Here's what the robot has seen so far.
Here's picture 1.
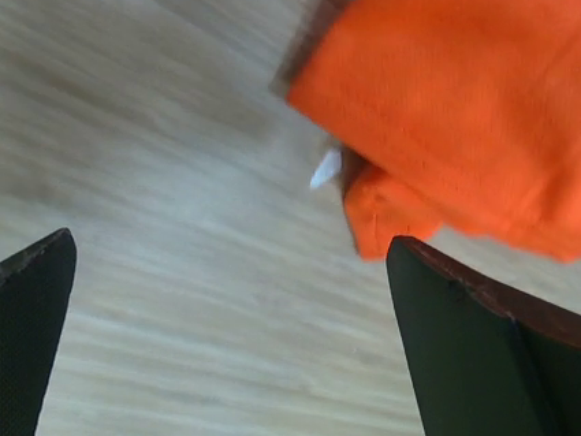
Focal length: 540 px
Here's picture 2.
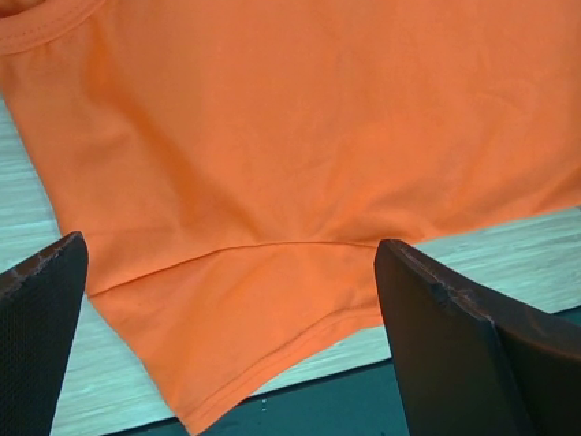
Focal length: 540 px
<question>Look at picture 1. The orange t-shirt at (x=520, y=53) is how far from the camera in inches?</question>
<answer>around 6.2 inches</answer>
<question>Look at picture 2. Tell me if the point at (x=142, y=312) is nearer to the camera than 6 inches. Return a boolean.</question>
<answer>false</answer>
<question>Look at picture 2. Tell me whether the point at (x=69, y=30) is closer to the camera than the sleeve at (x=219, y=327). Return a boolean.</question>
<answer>true</answer>
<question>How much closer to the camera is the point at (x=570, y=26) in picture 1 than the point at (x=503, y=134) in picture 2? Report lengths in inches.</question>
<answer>8.2 inches</answer>
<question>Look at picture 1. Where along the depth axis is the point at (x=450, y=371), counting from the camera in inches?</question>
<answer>around 4.4 inches</answer>
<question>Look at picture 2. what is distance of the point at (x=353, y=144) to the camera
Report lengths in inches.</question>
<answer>around 12.3 inches</answer>
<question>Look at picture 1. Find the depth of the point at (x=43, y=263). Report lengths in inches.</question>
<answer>around 4.7 inches</answer>
